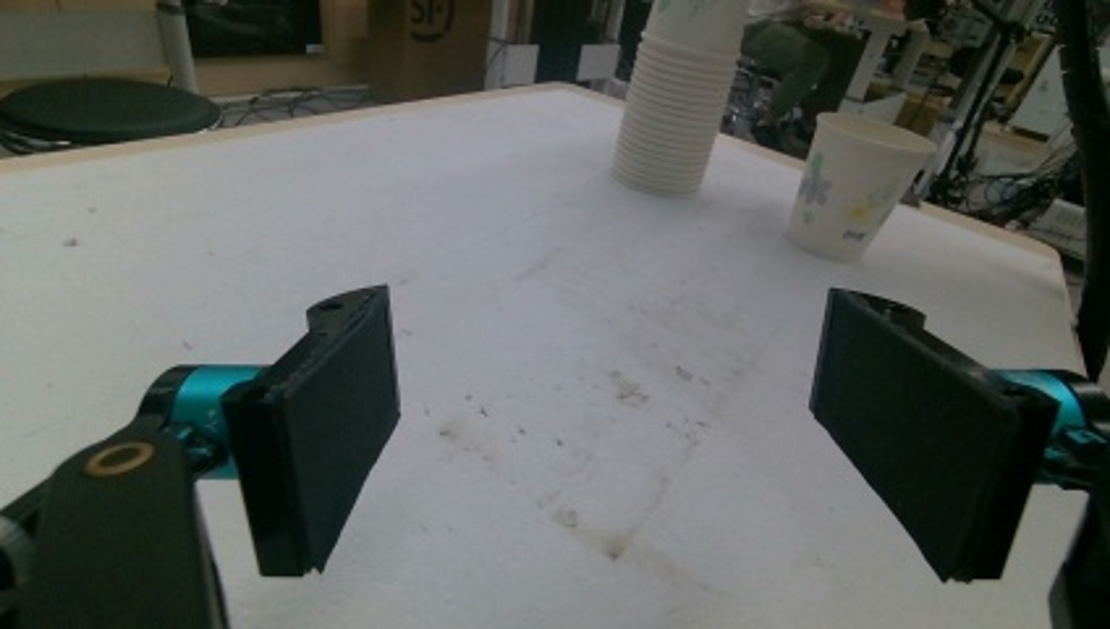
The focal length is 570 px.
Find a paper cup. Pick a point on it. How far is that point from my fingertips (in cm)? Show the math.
Where the fingertips would meet: pixel (603, 351), depth ≈ 11.4 cm
Paper cup: pixel (867, 155), depth ≈ 33.6 cm
Forward = object depth - fingertip depth = 33.6 - 11.4 = 22.2 cm
Right of the fingertips ≈ 17.6 cm
Down from the fingertips ≈ -10.2 cm
Straight-line distance = √(forward² + right² + down²) = √(22.2² + 17.6² + (-10.2)²) = 30.1 cm
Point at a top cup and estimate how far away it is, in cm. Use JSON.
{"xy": [702, 27], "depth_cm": 36.8}
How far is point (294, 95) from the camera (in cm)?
251.8
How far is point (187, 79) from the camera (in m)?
1.68
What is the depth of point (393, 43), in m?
2.42
